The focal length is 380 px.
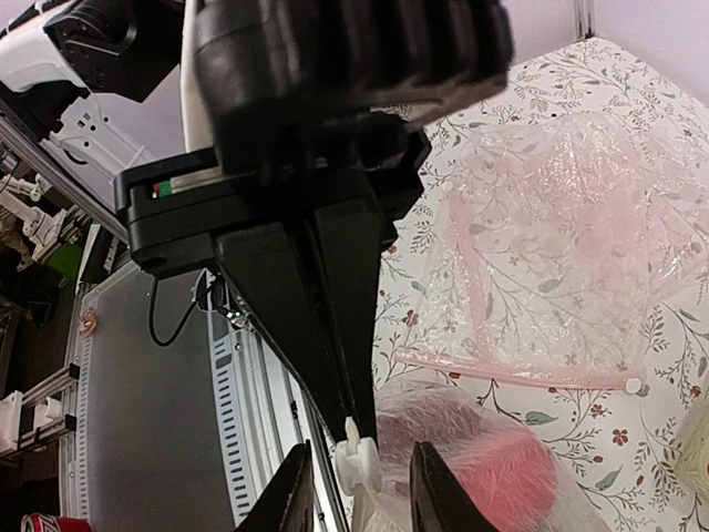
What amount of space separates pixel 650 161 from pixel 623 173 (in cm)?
5.3

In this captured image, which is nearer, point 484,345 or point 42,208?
point 484,345

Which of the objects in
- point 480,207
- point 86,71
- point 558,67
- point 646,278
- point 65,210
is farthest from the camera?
point 65,210

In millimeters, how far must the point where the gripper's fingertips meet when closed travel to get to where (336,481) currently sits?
307

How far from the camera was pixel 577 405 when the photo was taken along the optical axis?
11.67 inches

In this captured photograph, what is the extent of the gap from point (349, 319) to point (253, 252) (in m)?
0.03

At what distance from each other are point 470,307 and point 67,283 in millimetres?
3184

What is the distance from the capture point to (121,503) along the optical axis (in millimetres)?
415

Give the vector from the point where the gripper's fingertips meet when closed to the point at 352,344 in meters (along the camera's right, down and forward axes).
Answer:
(-0.002, -0.030, 0.010)

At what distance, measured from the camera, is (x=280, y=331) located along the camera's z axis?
0.10m

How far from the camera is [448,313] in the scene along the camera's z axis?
39.9cm

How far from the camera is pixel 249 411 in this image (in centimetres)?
42.5

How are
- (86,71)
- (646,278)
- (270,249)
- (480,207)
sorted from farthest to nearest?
1. (480,207)
2. (646,278)
3. (86,71)
4. (270,249)

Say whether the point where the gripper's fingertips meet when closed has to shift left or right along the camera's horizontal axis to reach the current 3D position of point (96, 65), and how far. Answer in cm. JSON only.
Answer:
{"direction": "left", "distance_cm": 13.0}

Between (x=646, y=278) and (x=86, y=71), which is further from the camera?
(x=646, y=278)

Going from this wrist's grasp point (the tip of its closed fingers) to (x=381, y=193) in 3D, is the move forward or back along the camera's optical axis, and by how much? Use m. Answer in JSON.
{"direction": "forward", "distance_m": 0.031}

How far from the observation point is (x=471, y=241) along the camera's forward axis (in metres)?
0.43

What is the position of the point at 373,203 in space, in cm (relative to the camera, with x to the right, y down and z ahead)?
(0.5, -1.7, 10.6)

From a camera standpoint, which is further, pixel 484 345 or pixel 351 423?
pixel 484 345

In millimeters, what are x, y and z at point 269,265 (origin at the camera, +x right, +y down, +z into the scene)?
(-22, 0, 96)

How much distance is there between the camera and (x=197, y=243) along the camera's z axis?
0.315ft

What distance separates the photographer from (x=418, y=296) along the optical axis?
0.42 m

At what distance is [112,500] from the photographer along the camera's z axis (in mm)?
424

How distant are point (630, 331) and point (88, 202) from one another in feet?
2.74

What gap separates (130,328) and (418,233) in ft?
1.74

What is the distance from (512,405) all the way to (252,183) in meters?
0.33

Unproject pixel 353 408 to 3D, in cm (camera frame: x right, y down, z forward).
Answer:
(-0.1, 4.2, 10.4)
